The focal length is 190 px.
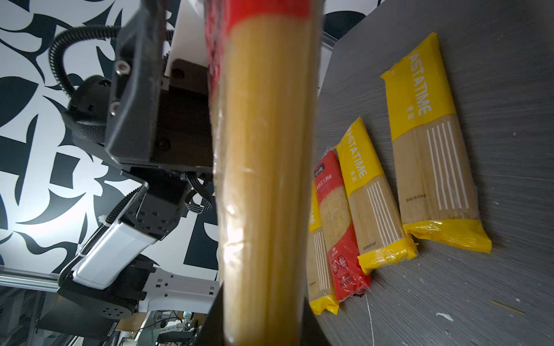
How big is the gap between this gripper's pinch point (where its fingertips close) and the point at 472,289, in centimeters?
24.8

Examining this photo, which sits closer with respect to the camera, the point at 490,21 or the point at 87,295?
the point at 490,21

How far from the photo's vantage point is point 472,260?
0.207 m

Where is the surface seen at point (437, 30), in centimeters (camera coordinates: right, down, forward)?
(28.4, -22.2, 32.0)

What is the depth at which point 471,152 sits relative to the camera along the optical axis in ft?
0.763

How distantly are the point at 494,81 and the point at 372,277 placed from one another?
0.942 feet

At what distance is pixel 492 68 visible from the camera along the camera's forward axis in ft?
0.771

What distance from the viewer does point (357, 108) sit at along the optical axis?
1.529 feet

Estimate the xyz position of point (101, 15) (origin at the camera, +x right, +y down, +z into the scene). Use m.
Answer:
(-0.480, -0.440, 0.569)

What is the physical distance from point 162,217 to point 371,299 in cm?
32.3

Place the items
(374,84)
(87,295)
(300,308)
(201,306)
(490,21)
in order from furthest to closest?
(374,84)
(201,306)
(87,295)
(490,21)
(300,308)

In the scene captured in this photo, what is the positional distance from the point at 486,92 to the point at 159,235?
0.431 meters

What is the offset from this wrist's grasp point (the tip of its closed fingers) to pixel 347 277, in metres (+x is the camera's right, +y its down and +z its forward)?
(0.138, 0.111, 0.231)

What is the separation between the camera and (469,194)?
212 mm

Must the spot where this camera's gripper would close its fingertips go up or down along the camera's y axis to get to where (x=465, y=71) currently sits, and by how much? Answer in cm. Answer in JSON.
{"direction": "up", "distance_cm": 18.2}

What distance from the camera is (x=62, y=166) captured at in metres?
0.598

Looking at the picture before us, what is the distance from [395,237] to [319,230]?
0.186 metres

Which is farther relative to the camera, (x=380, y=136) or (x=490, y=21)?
(x=380, y=136)

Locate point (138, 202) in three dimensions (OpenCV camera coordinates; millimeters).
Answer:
(-149, 30, 230)

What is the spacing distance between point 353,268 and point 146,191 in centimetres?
32.0

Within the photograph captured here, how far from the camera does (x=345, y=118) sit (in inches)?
19.74

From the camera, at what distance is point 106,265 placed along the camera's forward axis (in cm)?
28.6

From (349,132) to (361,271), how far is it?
0.261 m

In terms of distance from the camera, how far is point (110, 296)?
0.333 metres

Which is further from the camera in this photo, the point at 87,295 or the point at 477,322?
the point at 87,295

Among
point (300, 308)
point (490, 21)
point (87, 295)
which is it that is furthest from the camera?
point (87, 295)

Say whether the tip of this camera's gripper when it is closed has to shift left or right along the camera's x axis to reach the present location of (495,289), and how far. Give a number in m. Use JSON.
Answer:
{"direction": "right", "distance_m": 0.223}
